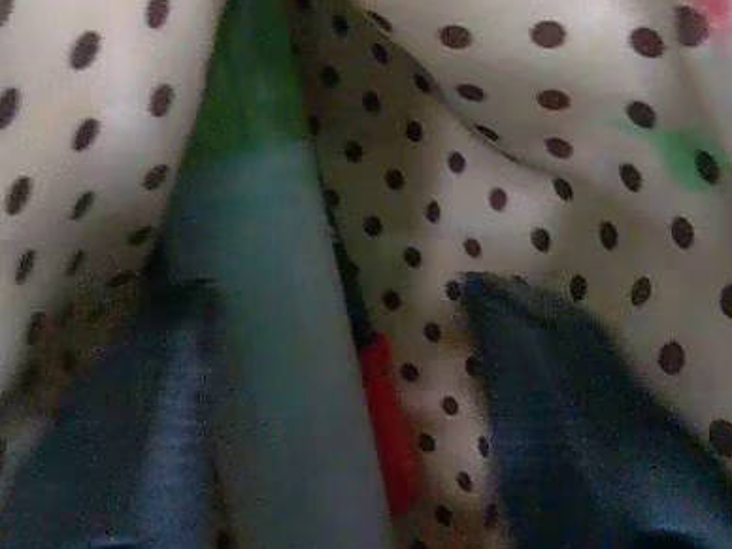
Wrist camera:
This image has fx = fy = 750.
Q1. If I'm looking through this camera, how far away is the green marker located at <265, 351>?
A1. 11.0 centimetres

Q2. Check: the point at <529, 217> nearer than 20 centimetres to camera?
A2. yes

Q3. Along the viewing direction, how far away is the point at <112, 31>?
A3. 7.1 centimetres

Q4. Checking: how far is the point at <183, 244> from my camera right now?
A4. 10.6 centimetres

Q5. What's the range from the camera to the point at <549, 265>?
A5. 11.6 centimetres

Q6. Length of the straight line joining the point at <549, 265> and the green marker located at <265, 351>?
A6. 4.5 centimetres

